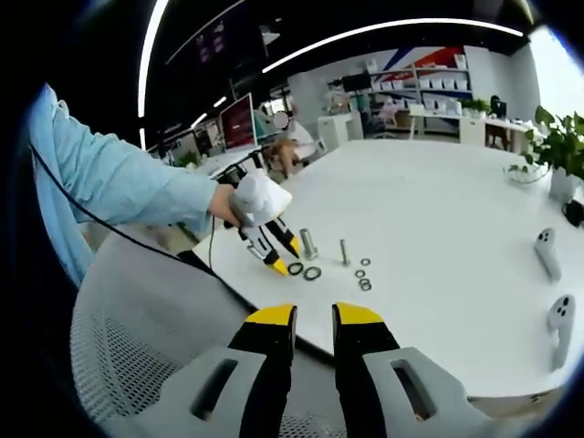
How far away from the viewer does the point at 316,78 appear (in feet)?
15.596

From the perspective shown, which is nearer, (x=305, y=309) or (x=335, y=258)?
(x=305, y=309)

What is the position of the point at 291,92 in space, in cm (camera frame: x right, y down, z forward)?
(-40.2, -382.4, 488.2)

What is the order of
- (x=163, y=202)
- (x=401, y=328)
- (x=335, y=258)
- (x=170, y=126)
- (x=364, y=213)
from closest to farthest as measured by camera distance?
(x=401, y=328) < (x=163, y=202) < (x=335, y=258) < (x=364, y=213) < (x=170, y=126)

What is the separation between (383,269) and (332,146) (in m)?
3.863

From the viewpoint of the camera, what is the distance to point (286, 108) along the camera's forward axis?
16.816 feet

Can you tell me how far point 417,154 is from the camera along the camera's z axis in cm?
75.7

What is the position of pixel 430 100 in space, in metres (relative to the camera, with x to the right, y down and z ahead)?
(3.622, -3.447, 3.903)

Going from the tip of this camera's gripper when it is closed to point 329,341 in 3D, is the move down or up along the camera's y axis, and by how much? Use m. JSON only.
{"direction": "down", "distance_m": 0.119}

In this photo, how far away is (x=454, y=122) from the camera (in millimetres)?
3402

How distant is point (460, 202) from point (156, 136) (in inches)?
248.97

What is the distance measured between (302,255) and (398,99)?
6164 mm

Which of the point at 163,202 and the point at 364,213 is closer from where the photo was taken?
the point at 163,202

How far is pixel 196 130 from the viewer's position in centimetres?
454.4

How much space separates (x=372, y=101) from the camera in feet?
16.091

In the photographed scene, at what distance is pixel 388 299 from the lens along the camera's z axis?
0.874ft

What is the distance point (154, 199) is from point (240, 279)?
0.247m

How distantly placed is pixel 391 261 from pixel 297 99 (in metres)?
5.920

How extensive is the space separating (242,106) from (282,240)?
729mm

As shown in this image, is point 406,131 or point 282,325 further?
point 406,131

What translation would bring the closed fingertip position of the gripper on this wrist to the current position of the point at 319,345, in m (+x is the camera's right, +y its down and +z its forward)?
(0.010, 0.124, 0.106)

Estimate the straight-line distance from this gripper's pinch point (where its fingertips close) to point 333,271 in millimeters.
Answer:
233

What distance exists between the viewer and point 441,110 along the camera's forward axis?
7.514 ft

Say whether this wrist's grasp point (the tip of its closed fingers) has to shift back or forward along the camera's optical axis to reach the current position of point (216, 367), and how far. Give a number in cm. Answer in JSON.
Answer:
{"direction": "back", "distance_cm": 8.1}

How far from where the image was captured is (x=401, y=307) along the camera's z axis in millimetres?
245

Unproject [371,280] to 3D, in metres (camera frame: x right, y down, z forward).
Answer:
(0.116, 0.105, 0.309)

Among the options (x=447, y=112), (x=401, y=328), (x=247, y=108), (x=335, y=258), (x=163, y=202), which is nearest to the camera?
(x=401, y=328)
